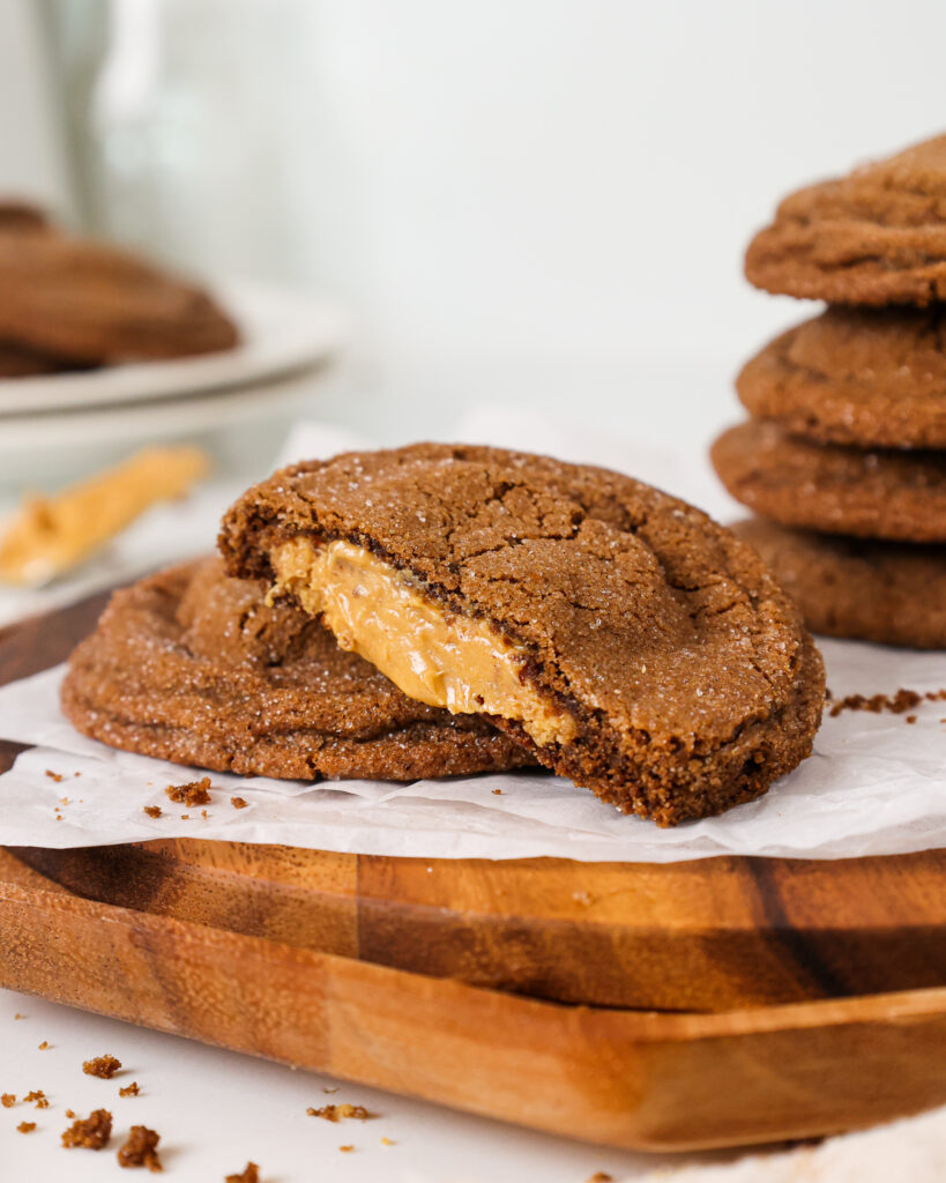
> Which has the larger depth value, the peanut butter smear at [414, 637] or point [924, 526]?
point [924, 526]
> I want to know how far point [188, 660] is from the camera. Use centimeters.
about 31.5cm
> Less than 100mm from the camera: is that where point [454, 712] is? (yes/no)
no
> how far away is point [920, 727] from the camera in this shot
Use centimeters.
about 30.9cm
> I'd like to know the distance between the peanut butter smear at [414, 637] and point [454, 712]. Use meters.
about 0.013m
